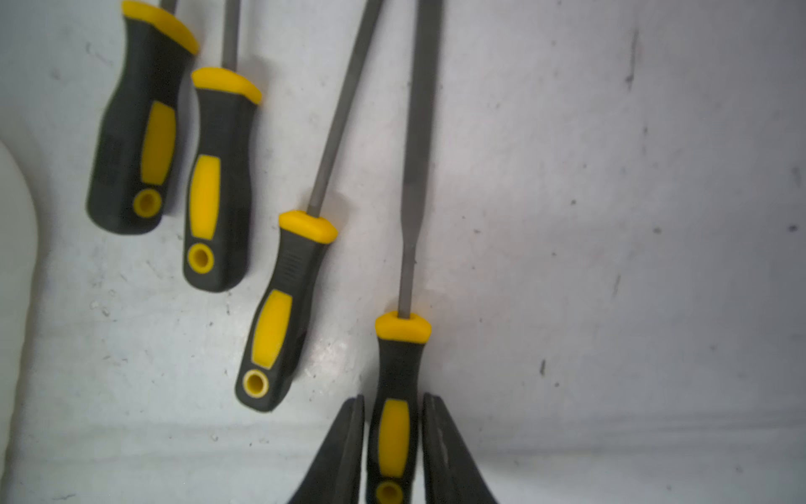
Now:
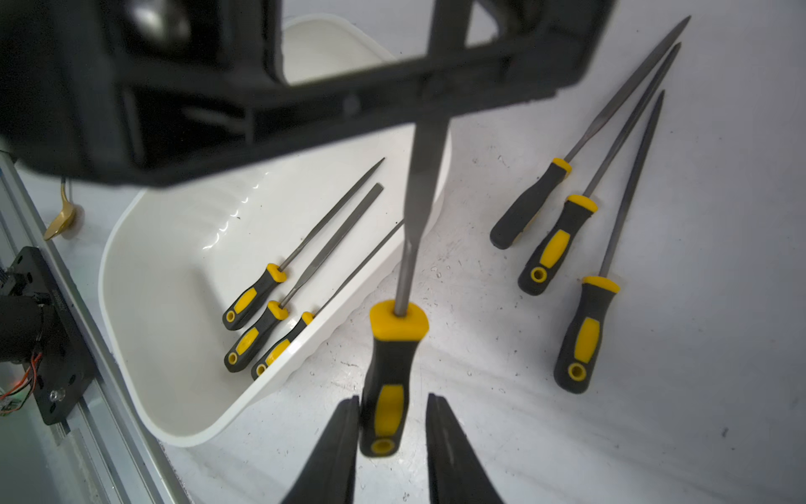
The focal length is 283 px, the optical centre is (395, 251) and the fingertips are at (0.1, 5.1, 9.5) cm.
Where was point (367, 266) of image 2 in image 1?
out of view
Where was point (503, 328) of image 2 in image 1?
[227, 353]
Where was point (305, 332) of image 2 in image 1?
out of view
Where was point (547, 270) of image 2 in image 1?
[210, 246]
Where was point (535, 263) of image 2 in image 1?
[190, 238]
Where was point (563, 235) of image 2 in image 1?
[208, 166]
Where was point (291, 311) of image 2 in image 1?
out of view
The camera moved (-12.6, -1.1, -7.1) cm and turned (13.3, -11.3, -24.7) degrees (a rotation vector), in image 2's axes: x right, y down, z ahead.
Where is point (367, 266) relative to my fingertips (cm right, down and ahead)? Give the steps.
Same point in image 1: out of view, so can't triangulate
Depth: about 14.4 cm
Right of the camera = (x - centre x) * depth / focal length = (367 - 395) * 14.4 / 283 = -1.4 cm
Down from the camera = (y - centre y) * depth / focal length = (266 - 251) * 14.4 / 283 = 0.8 cm
Offset = (right, down, depth) - fingertips = (-1.4, 0.8, 14.4) - (0.1, 5.1, 9.5) = (-1.5, -4.3, 4.9) cm
Between the fingers? no
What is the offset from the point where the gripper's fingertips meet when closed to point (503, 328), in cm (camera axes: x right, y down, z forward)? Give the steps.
Same point in image 1: (227, 353)
Lens distortion: small
Corrected for the turn = (227, 353) rotated by (-13.3, 11.3, 24.7) degrees = (245, 347)
Parallax in x = 245 - 503 = -258 px
Pixels from centre = 245 - 395 = -150 px
Depth = (focal length * move right - pixels from centre * move ahead) / parallax = (283 * (-12.6) - (-150) * (-7.1)) / (-258) = (-3565.8 - 1065) / (-258) = -4630.8 / (-258) = 17.9 cm
Right of the camera: about 6.9 cm
Down from the camera: about 4.5 cm
Offset = (right, down, depth) - fingertips = (6.9, 4.5, 17.9) - (0.1, 5.1, 9.5) = (6.8, -0.6, 8.4) cm
Between the fingers? no
